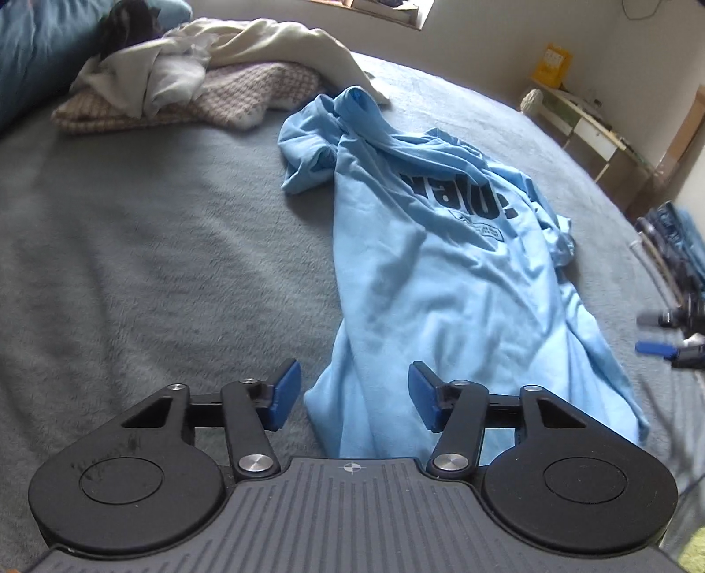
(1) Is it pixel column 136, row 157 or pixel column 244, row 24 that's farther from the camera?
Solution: pixel column 244, row 24
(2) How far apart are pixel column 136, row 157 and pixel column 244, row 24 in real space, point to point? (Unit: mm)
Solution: 370 mm
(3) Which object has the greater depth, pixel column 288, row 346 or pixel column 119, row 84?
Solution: pixel column 119, row 84
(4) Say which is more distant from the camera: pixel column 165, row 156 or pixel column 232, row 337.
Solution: pixel column 165, row 156
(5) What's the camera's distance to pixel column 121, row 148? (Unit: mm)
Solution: 266 mm
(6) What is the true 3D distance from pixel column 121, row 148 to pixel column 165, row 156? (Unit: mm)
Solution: 62 mm
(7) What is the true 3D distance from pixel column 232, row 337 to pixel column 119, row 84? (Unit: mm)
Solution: 344 mm
